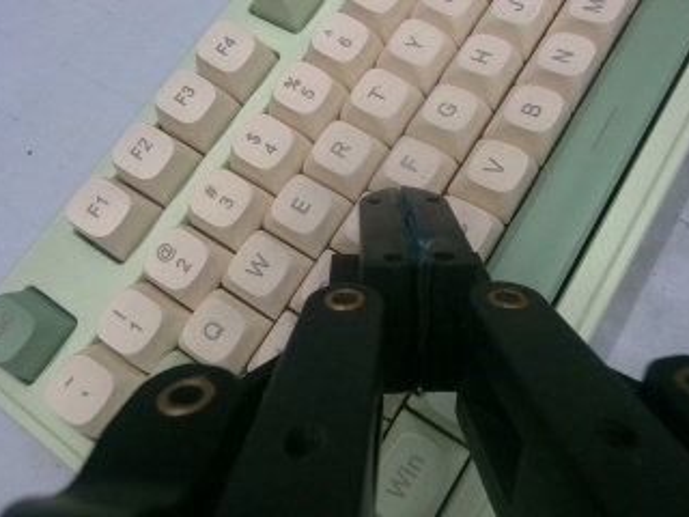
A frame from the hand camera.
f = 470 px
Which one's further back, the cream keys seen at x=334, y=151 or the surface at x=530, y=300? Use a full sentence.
From the camera's viewpoint, the farther of the cream keys seen at x=334, y=151 and the surface at x=530, y=300 is the cream keys seen at x=334, y=151.
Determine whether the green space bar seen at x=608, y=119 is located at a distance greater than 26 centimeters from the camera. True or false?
False
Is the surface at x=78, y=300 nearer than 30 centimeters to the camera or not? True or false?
True
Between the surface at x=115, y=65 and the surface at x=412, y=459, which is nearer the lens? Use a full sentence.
Of the surface at x=412, y=459 and the surface at x=115, y=65, the lower depth value goes to the surface at x=412, y=459.
